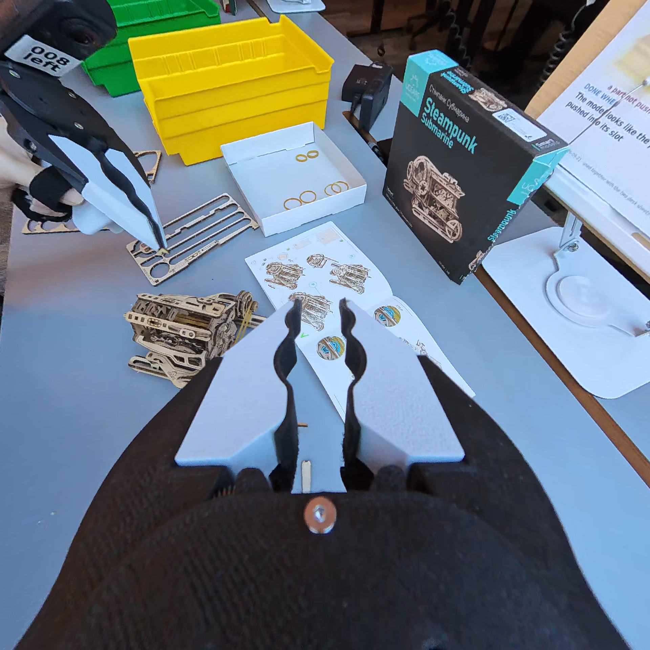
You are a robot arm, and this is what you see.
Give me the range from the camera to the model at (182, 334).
Maybe 24cm.
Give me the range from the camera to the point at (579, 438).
Maybe 28cm.
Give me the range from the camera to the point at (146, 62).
Maybe 48cm.
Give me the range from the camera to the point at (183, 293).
Maybe 35cm.
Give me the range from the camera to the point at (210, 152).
Maybe 46cm.
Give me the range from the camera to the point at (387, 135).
Maybe 52cm.
